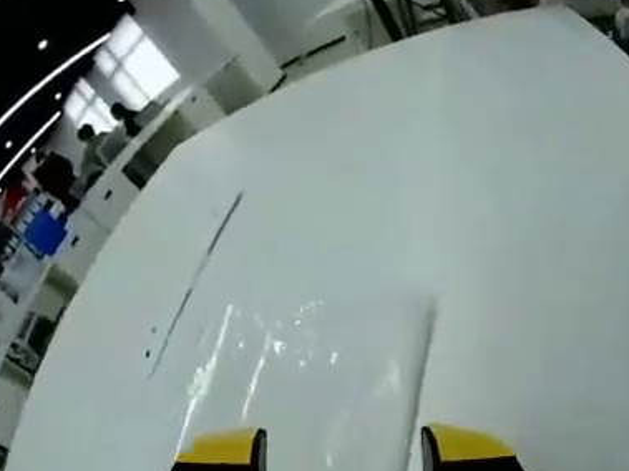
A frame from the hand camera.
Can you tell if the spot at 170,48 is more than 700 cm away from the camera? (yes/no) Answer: No.
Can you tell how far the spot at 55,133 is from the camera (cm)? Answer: 497.6 cm.
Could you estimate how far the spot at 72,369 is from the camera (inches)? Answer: 20.5 in.
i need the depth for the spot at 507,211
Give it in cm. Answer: 24.7 cm.
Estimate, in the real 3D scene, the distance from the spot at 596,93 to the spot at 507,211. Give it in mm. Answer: 210 mm.
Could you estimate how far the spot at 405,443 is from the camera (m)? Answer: 0.176 m.
